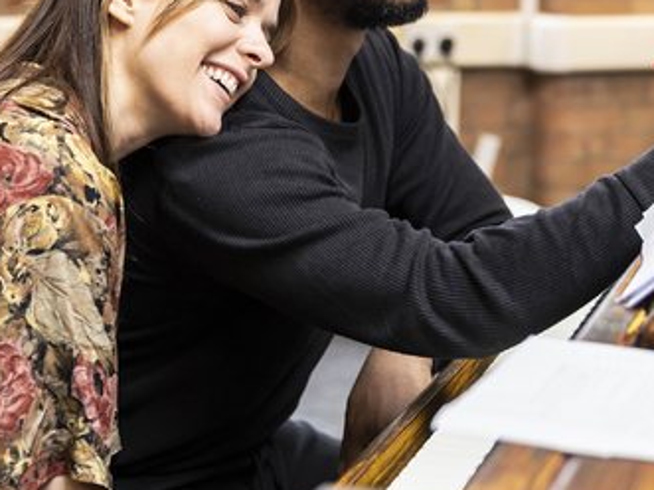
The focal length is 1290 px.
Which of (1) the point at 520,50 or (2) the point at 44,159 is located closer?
(2) the point at 44,159

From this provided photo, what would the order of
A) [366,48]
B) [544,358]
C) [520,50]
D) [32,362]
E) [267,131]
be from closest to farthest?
1. [544,358]
2. [32,362]
3. [267,131]
4. [366,48]
5. [520,50]

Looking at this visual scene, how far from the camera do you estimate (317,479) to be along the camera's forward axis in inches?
65.8

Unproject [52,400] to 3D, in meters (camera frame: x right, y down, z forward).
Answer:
(-0.23, 0.13, 1.08)

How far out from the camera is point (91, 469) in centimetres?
108

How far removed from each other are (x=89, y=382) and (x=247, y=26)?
424mm

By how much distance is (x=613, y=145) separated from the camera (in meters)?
3.97

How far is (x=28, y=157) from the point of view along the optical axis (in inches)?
43.0

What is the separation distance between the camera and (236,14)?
1.31 meters

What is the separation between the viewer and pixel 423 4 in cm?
150

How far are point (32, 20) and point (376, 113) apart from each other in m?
0.47

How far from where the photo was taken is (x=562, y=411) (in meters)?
0.74

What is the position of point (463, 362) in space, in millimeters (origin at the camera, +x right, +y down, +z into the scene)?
(140, 120, 1324)

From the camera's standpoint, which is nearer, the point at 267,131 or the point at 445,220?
the point at 267,131

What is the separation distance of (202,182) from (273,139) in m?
0.09

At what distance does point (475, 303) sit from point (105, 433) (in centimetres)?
37

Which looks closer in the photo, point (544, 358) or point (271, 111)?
point (544, 358)

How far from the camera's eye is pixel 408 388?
1658 mm

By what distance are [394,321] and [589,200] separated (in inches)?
8.6

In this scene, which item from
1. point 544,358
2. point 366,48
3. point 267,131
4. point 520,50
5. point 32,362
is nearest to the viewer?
point 544,358

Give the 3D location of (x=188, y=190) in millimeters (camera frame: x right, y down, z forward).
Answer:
(-137, -54, 1286)

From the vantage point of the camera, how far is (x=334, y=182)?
1.32 metres

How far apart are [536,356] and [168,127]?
58cm
